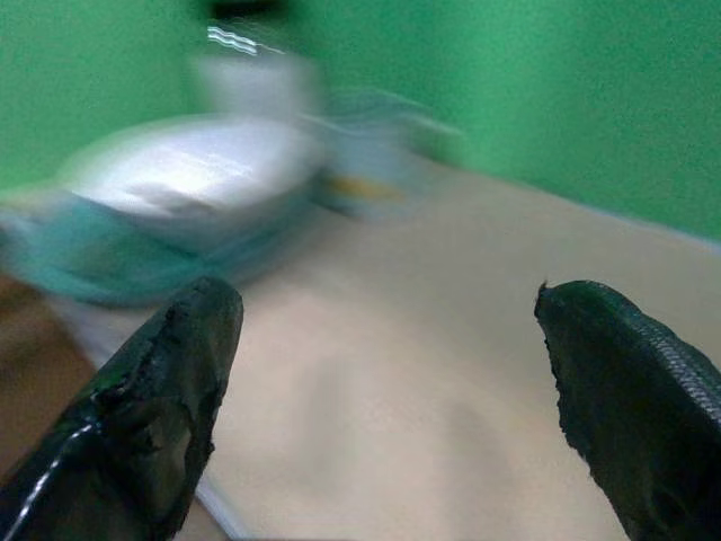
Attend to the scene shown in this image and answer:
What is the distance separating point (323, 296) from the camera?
0.304m

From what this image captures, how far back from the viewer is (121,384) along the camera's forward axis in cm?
6.0

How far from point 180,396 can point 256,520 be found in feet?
0.491

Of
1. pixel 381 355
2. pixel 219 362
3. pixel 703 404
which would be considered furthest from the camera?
pixel 381 355

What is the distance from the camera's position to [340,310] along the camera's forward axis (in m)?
0.293

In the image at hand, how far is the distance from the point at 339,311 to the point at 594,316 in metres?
0.222

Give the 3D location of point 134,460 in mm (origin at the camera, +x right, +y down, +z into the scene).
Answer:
(-30, 26, 61)

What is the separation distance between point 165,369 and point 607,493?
0.075 meters

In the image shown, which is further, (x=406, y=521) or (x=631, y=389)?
(x=406, y=521)

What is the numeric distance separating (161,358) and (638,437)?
0.238 ft

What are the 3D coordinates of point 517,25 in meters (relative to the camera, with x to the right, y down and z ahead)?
(0.121, -0.185, 0.351)

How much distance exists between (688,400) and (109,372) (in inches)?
3.11

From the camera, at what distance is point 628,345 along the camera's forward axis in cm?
7.0

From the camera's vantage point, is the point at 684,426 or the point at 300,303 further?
the point at 300,303

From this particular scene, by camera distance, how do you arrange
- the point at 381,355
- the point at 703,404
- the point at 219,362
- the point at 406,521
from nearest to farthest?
the point at 703,404
the point at 219,362
the point at 406,521
the point at 381,355

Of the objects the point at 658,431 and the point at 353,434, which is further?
the point at 353,434

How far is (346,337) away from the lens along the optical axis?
273mm

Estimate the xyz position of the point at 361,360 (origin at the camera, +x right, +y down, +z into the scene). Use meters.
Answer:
(0.000, 0.053, 0.257)

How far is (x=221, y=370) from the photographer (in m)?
0.086

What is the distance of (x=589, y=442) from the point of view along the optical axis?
83mm

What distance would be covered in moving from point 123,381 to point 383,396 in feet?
0.613

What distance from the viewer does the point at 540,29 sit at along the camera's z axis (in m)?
0.342

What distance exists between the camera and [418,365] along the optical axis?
0.250 metres
